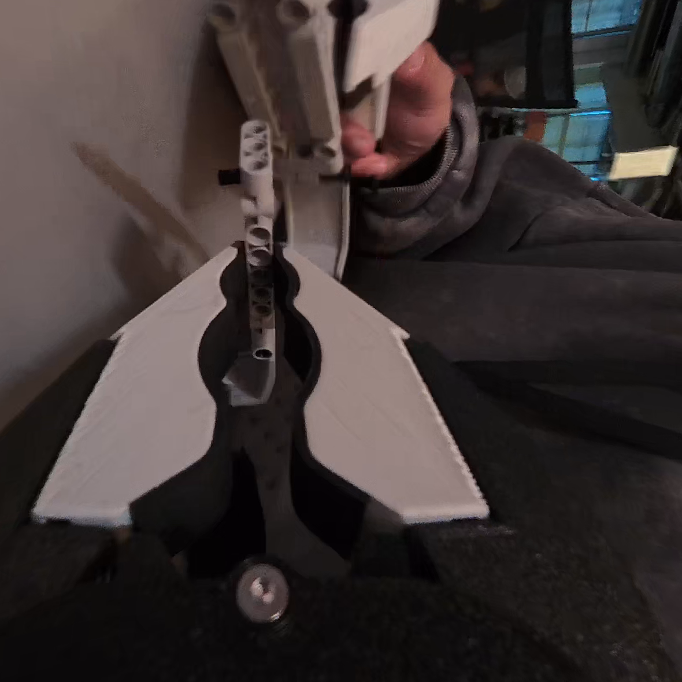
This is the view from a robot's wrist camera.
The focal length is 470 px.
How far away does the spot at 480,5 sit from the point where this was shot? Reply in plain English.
51.9 inches or so.
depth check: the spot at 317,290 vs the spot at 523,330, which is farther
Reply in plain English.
That would be the spot at 523,330.
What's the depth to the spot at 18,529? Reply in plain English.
That's 2.3 inches.
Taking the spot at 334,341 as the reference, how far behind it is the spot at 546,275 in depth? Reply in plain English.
That's about 12.2 inches.
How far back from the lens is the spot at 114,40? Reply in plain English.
6.0 inches from the camera.
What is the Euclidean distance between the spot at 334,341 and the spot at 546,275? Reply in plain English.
Approximately 14.0 inches.
